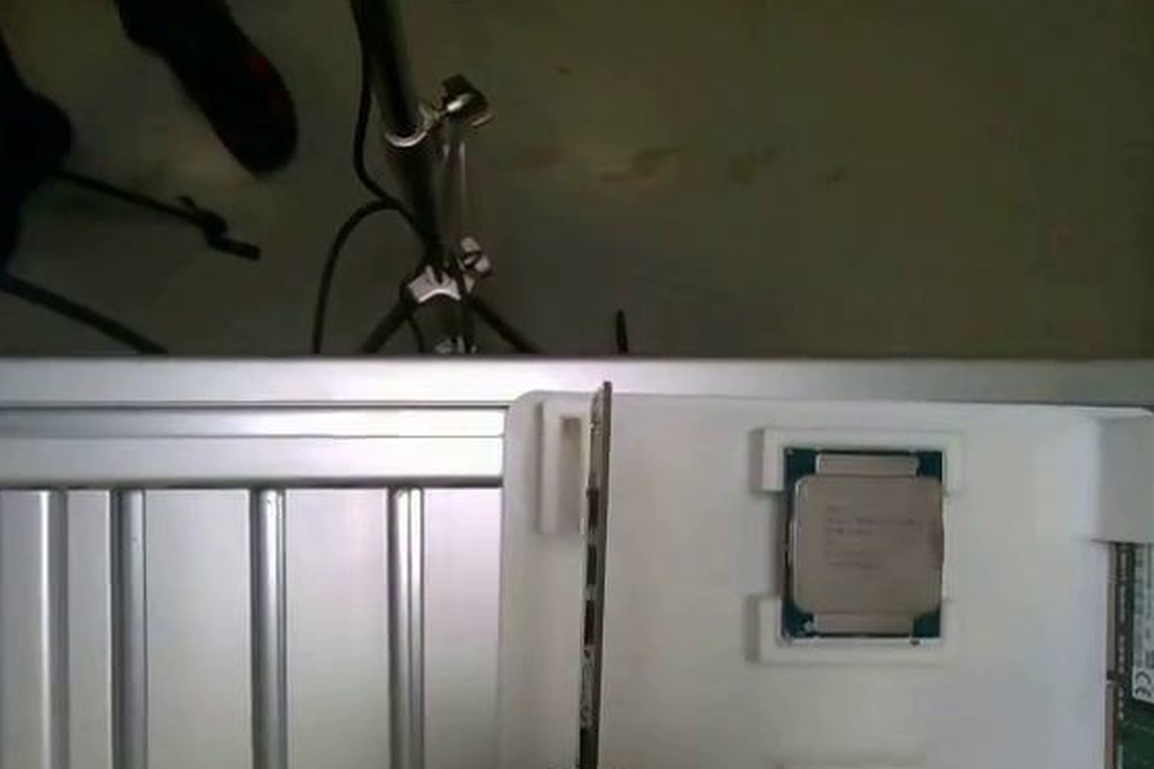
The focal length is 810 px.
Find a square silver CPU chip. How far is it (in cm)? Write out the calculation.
Position in the image: (862, 506)
Opposite edges: (863, 635), (865, 452)
Size in the image = √((865 - 863)² + (635 - 452)²) = 183 px
True size ≈ 5.0 cm
Depth = focal length × true size / size in the image = 810 × 5.0 / 183 = 22.1 cm
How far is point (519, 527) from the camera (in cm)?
23.0
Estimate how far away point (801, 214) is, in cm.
112.4
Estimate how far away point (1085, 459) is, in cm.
23.5
